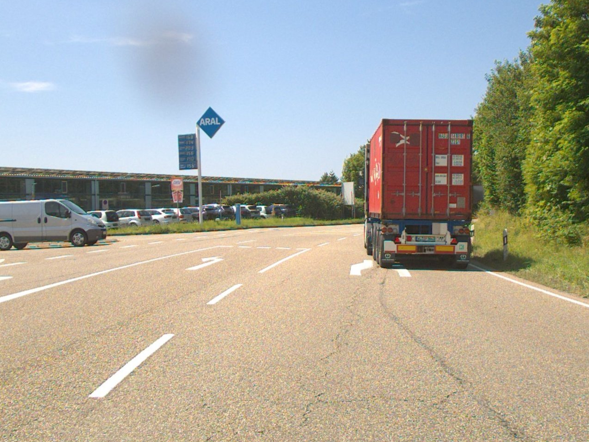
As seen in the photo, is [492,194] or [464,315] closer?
[464,315]

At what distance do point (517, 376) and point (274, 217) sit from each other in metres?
55.6

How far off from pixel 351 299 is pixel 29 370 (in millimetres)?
7056

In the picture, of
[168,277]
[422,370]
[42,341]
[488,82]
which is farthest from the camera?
[488,82]

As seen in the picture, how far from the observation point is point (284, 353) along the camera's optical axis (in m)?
8.21

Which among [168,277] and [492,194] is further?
[492,194]

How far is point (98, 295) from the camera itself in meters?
13.1

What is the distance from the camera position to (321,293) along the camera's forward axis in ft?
46.3

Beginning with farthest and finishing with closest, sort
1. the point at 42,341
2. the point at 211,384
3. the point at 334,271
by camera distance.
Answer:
1. the point at 334,271
2. the point at 42,341
3. the point at 211,384

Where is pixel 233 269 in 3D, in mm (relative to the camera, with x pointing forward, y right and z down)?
(19168, -1566, 1188)

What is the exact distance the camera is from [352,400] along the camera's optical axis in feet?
20.3

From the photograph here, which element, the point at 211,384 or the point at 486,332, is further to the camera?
the point at 486,332

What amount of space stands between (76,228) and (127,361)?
2475cm

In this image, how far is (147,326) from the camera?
9.89m

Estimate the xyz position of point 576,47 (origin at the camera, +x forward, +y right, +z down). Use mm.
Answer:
(21006, 7994, -4661)

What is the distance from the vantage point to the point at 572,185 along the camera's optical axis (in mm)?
24909

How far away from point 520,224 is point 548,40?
12.8 metres

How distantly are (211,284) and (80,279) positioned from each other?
289cm

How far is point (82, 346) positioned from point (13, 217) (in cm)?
2485

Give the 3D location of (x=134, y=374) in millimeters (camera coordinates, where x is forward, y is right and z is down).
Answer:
(7052, -1497, 1369)

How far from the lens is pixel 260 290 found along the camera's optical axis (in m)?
14.5

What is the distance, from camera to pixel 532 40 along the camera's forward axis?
75.3 ft

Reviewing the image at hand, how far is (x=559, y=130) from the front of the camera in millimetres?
22928
